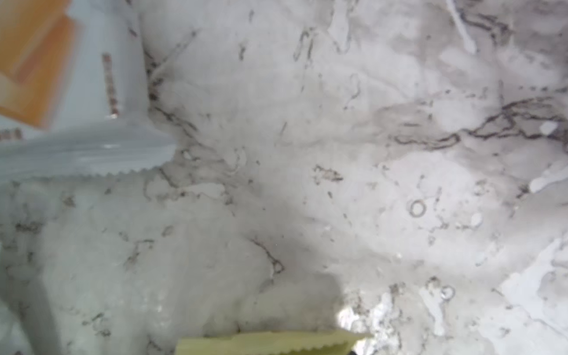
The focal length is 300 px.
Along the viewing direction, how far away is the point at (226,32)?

I'd estimate 81 mm.

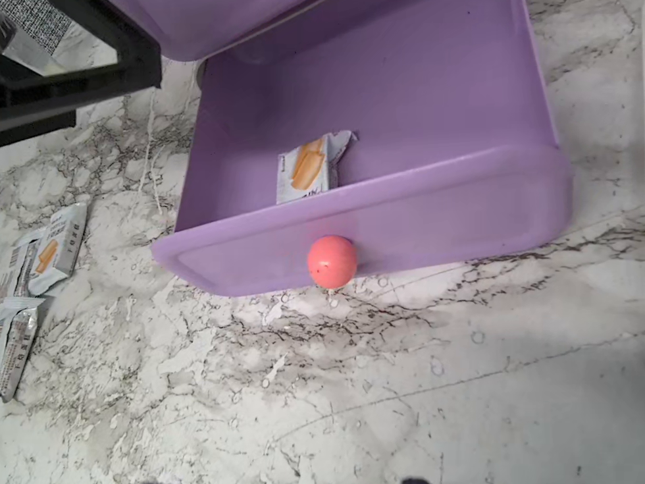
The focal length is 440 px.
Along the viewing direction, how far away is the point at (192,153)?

I'd estimate 283 mm.

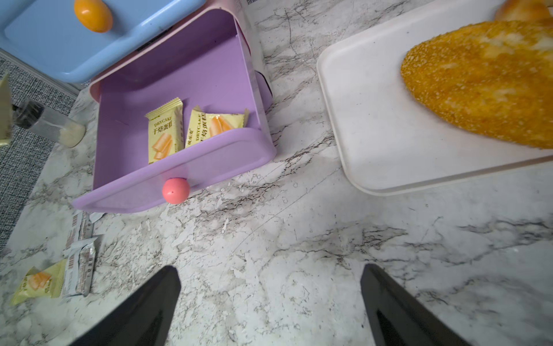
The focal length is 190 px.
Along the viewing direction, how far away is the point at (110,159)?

I'd estimate 227 mm.

